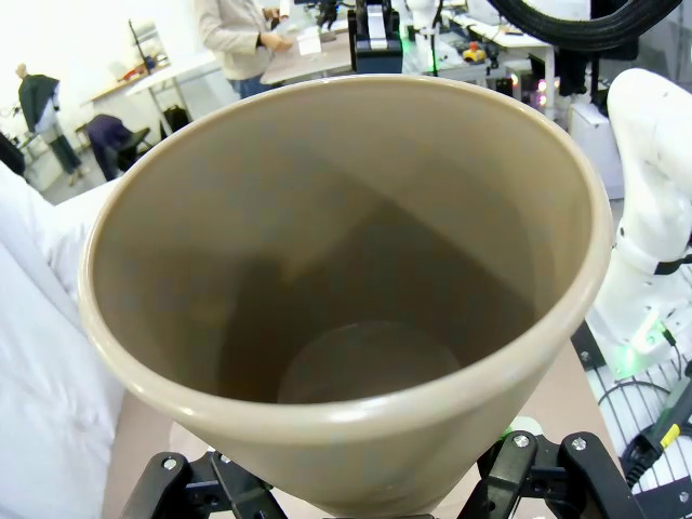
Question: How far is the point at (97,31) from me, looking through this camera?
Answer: Roughly 3178 millimetres.

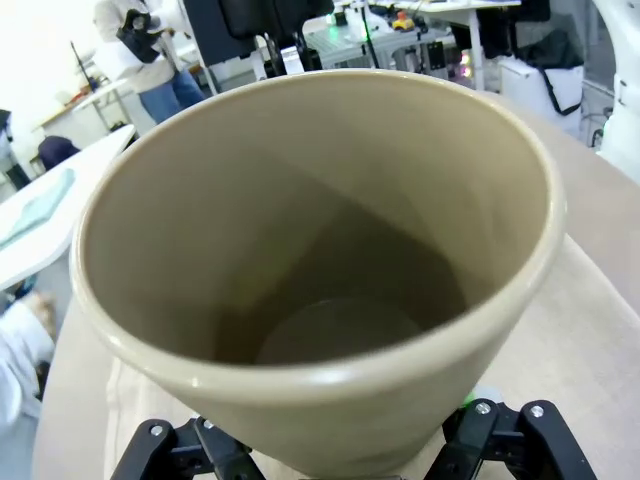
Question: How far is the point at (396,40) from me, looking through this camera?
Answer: Roughly 1535 millimetres.

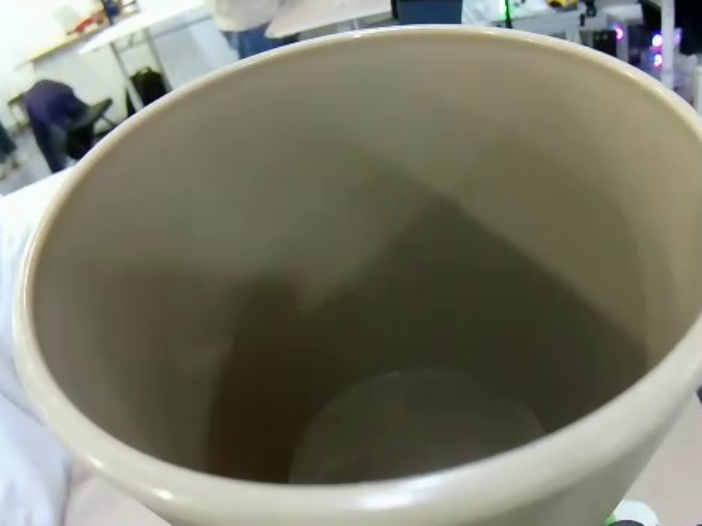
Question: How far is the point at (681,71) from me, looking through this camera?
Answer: Roughly 1857 millimetres.

